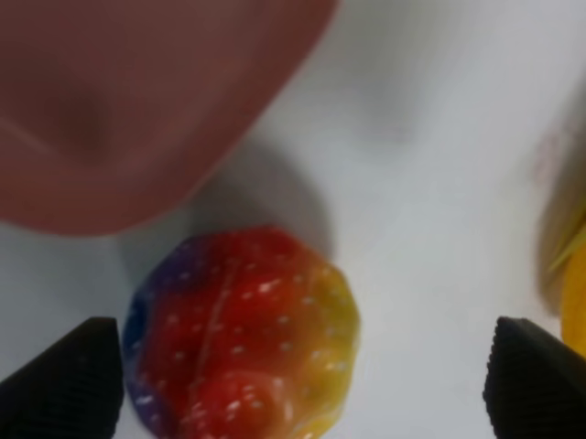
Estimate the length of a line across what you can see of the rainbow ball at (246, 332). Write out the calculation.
Actual size ≈ 6.2 cm
Edge pixels: (124, 332), (359, 332)
Size in pixels = 359 − 124 = 235 px
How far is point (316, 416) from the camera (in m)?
0.14
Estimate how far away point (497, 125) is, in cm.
15.9
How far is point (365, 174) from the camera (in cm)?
16.4
